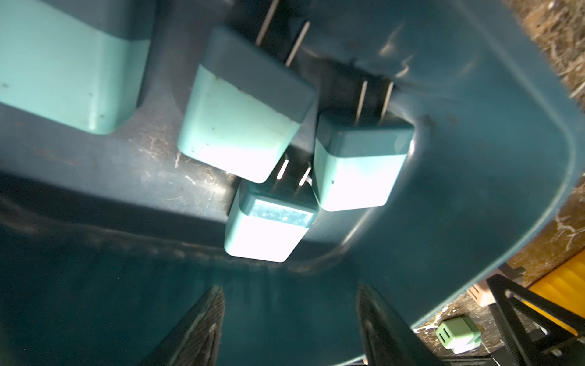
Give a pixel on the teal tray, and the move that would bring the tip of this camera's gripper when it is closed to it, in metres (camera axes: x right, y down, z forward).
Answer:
(475, 159), offset (0.089, -0.059, 0.002)

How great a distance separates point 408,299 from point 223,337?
4.32 inches

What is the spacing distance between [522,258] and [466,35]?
0.36 meters

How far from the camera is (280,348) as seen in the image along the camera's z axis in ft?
0.41

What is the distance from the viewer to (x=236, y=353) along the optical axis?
0.11 meters

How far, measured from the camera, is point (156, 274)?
0.12 m

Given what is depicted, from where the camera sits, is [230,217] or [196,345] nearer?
[196,345]

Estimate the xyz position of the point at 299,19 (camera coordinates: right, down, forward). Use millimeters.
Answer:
(4, -57, 78)

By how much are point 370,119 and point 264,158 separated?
0.05 m

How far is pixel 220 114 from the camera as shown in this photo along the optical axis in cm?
7.3

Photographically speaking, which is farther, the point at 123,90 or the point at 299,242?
the point at 299,242

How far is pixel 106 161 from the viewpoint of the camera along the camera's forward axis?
10.0 cm

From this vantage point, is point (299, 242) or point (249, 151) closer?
point (249, 151)

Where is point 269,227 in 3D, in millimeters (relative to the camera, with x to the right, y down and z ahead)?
(-10, 24, 106)

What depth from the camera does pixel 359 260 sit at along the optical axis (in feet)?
0.51

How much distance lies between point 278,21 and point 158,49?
0.05 metres

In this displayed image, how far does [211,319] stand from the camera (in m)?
0.08

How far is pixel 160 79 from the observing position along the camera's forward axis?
0.284 ft
